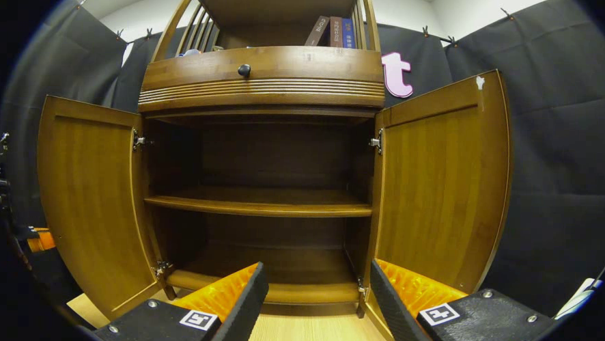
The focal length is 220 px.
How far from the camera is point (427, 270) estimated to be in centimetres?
24.8

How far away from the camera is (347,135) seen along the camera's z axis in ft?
2.610

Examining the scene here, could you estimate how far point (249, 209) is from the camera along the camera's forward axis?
1.504 ft

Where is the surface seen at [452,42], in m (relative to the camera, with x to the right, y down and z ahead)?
(1.005, -0.977, 0.969)

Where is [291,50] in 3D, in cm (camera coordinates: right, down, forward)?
(-2.8, -28.9, 40.3)

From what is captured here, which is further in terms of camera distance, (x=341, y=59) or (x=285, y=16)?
(x=285, y=16)

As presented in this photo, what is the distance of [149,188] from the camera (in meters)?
0.463

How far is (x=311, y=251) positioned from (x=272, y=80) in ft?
2.327

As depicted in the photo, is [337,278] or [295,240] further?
[295,240]

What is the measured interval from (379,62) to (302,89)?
0.626 feet

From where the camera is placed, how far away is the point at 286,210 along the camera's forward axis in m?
0.458

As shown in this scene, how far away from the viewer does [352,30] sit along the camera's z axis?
1.989ft

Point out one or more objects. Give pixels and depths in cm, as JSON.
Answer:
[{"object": "shoe cabinet", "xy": [262, 82], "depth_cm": 40.2}]

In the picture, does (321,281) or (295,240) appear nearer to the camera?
(321,281)

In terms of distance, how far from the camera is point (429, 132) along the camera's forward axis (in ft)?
0.852

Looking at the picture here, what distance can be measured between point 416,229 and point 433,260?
0.065 meters

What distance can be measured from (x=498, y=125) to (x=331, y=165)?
2.179 feet

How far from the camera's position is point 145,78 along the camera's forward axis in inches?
15.15
